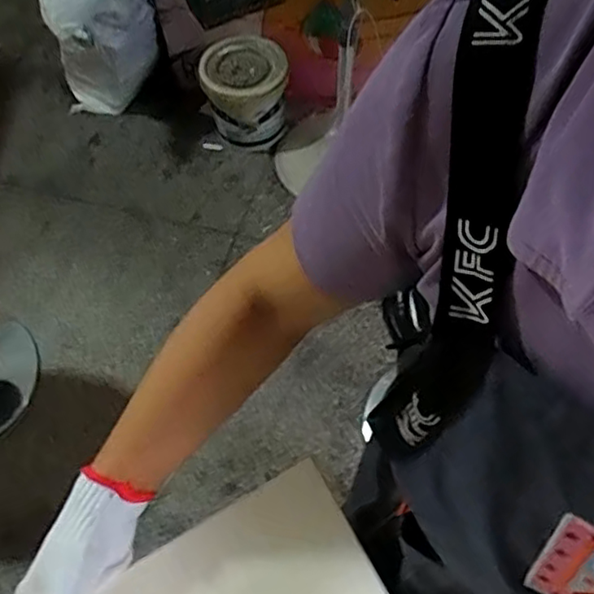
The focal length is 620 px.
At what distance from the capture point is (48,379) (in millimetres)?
1503

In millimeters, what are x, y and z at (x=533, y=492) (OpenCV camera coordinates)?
(111, 92, 289)

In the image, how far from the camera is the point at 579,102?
215 mm

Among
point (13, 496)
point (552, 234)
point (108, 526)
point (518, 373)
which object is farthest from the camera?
point (13, 496)

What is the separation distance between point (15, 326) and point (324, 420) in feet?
2.90

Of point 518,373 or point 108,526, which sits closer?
point 518,373

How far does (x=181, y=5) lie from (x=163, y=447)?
5.174 feet

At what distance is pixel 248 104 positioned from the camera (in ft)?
5.64

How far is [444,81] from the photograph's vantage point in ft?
0.82

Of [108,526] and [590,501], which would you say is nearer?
[590,501]

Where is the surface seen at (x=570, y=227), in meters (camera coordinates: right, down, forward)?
(0.095, -0.024, 0.213)

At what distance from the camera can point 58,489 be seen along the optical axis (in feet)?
4.47

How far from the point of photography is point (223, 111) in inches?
66.17

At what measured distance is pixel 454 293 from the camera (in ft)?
0.90

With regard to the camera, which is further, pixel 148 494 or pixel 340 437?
pixel 340 437

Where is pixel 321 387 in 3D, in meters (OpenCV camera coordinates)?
(0.059, 0.215, 1.457)

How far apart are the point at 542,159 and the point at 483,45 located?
0.05m

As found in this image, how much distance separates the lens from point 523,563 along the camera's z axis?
0.32 metres

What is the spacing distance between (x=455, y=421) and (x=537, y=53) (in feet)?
0.56

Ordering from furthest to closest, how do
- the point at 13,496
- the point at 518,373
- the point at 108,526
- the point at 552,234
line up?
the point at 13,496 → the point at 108,526 → the point at 518,373 → the point at 552,234

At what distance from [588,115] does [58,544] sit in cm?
43.9

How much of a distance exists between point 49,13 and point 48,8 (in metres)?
0.03

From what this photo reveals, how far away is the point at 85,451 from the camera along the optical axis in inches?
55.25
